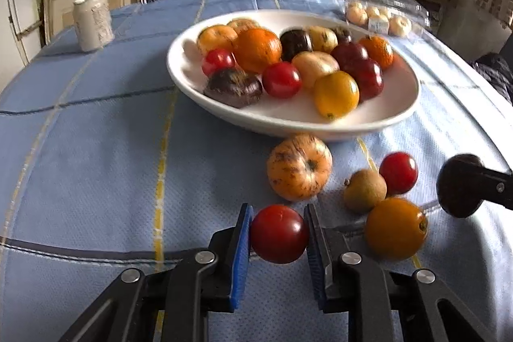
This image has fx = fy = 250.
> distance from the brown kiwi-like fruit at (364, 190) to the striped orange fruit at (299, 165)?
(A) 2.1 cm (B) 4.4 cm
B
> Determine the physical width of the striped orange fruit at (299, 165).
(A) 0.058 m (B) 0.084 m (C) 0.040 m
C
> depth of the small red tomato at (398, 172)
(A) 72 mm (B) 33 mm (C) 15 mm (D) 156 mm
D
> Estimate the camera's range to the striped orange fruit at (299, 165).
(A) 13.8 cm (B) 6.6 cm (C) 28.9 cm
A
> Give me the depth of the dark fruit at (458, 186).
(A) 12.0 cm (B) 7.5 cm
A
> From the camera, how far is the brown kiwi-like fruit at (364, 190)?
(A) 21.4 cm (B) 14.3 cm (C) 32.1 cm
B
